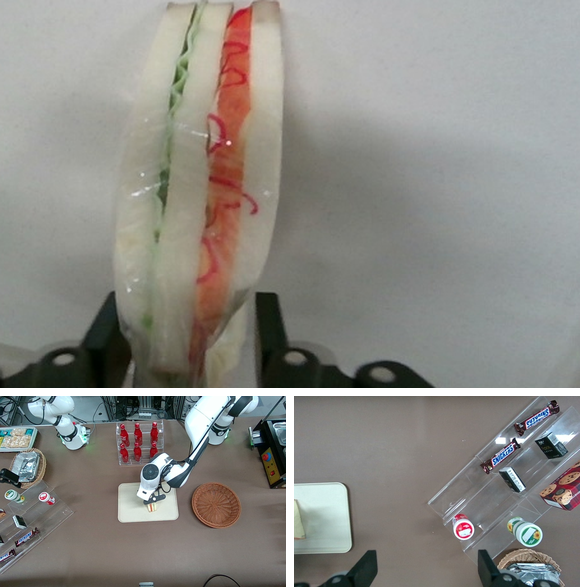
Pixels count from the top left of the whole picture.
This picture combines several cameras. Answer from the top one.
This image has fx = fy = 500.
<question>how much sideways and how much vertical for the gripper to target the cream tray at column 458, row 100
Measure in cm. Round it.</question>
<answer>right 11 centimeters, up 7 centimeters</answer>
<question>How far must I push the gripper forward so the fingertips line up with the cream tray at column 458, row 100? Measure in cm. Round it.</question>
<answer>~6 centimeters</answer>
<question>Estimate the distance from the camera to the sandwich at column 200, row 204. Measure in cm. Round it.</question>
<answer>~13 centimeters</answer>
<question>In the wrist-mounted camera's picture, how far above or below the tool's aim does the sandwich at column 200, row 204 appear? Measure in cm. Round it.</question>
<answer>up 4 centimeters</answer>
